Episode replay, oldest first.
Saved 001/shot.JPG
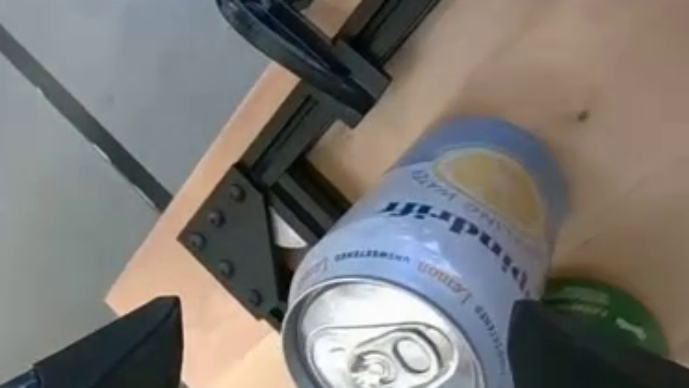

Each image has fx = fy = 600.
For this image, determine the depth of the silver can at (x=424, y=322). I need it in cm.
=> 14.9
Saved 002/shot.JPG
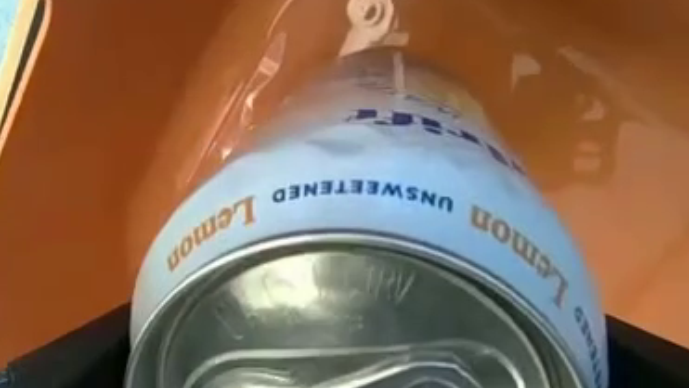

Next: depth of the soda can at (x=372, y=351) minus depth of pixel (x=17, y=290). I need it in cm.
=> -8.7
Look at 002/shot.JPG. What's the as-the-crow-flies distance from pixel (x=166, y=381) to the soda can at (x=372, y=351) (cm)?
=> 2.9
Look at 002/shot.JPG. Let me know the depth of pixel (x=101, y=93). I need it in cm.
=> 14.9
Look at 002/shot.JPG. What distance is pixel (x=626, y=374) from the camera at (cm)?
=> 8.5
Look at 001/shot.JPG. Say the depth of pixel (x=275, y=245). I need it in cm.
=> 28.3
